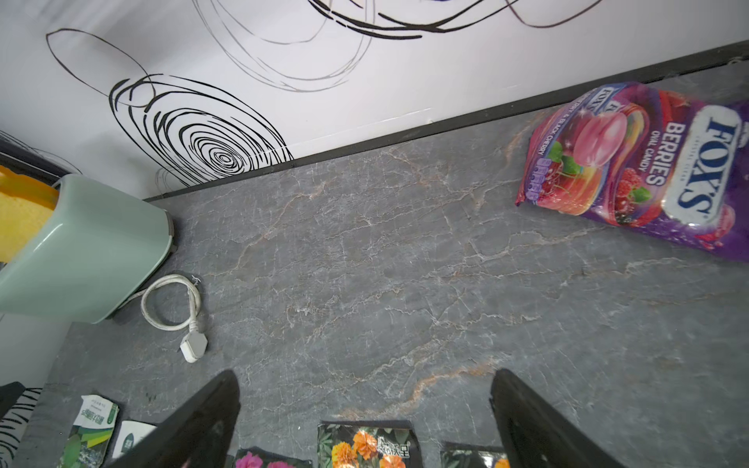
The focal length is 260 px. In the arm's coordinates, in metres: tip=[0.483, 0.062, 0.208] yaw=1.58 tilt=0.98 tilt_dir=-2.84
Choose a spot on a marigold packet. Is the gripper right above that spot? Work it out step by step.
Marigold packet: pixel (364, 445)
Going straight down, the gripper lands at: (446, 375)
Offset right in the picture ≈ -0.086 m
Offset up in the picture ≈ -0.059 m
Picture right, in the arm's axes = (cos(yaw), sin(yaw)) = (cos(1.58), sin(1.58)) = (-0.009, 1.000)
Picture up, in the arm's axes = (-sin(yaw), cos(yaw)) = (-1.000, -0.009)
Move = offset right × picture right + offset up × picture up = -0.086 × (-0.009, 1.000) + (-0.059) × (-1.000, -0.009) = (0.060, -0.085) m
New position = tip + move = (0.483, 0.062) + (0.060, -0.085) = (0.543, -0.023) m
Distance to move = √(0.060² + (-0.085)²) = 0.104 m
Lined up (within 0.02 m)? 0.104 ≥ 0.02, so no
